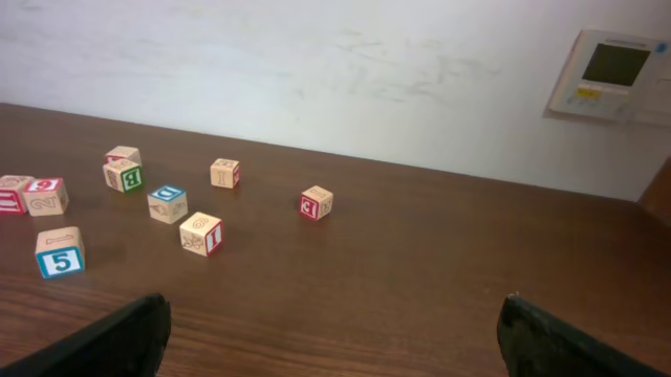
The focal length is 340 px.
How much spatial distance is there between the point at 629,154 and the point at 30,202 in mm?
887

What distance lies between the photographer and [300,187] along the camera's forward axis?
504 millimetres

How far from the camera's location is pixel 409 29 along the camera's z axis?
0.529m

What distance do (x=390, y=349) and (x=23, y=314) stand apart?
0.297 meters

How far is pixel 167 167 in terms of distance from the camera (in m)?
0.501

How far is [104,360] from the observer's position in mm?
69

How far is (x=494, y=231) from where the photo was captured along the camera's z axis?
476 millimetres

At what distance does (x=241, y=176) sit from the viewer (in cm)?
51.1

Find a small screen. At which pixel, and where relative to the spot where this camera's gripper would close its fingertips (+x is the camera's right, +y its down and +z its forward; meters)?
(612, 76), offset (0.438, -0.208, 0.431)

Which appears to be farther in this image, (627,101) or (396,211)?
(627,101)

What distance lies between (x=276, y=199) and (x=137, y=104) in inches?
14.22

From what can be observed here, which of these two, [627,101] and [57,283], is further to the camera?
[627,101]

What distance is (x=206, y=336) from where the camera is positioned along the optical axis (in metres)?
0.273

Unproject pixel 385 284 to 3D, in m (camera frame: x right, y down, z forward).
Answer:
(0.055, 0.101, 0.354)

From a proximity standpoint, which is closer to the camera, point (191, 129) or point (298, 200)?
point (298, 200)

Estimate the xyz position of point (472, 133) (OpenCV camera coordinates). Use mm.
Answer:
(248, -96, 602)

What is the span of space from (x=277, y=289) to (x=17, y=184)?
0.305m

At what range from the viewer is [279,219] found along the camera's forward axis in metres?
0.427
